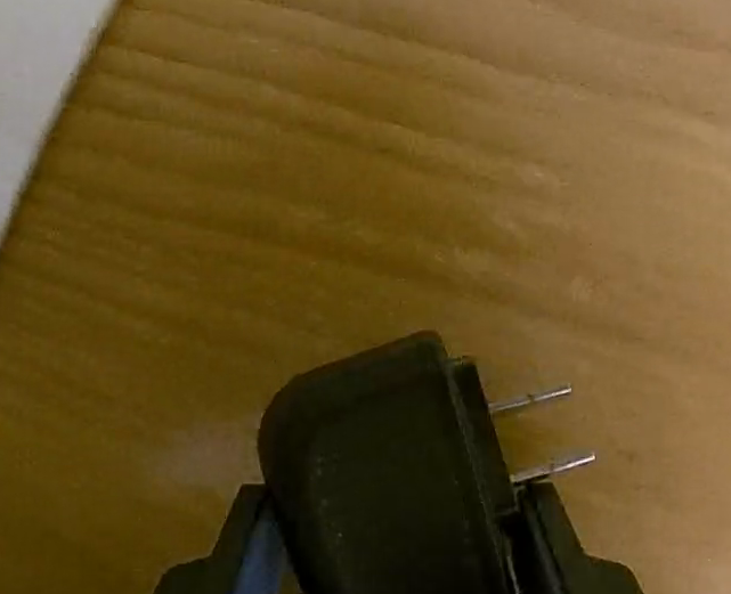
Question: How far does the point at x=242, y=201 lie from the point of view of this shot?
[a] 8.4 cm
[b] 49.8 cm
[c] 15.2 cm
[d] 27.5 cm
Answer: [c]

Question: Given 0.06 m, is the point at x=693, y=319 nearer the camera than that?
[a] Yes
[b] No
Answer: [b]

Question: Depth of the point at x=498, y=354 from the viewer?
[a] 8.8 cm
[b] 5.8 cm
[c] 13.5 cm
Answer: [c]

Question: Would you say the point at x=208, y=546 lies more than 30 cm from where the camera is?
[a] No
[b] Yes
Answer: [a]

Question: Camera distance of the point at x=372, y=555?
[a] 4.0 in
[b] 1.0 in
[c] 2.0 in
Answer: [a]

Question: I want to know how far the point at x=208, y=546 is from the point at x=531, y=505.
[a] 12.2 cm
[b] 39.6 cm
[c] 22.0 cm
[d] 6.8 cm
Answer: [d]

